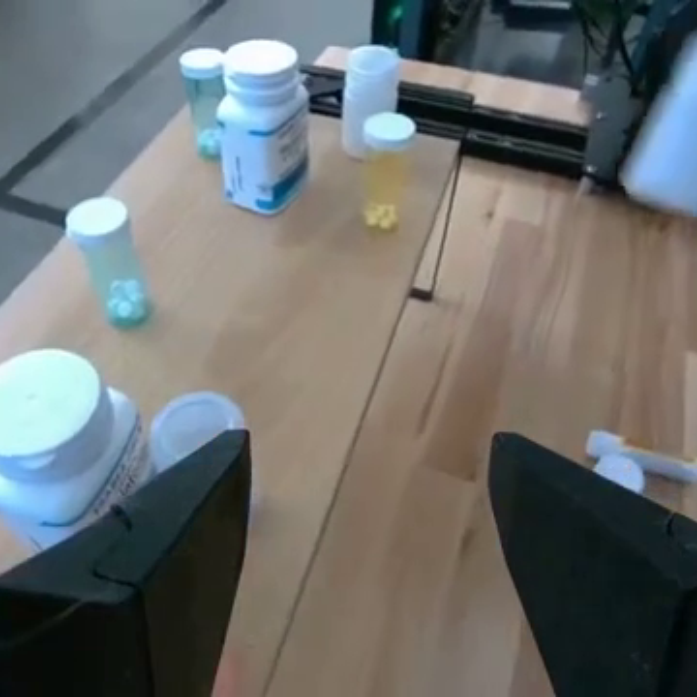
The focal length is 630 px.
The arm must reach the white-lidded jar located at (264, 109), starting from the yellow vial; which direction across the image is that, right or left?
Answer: left
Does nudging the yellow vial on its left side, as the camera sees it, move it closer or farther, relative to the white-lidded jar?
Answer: farther
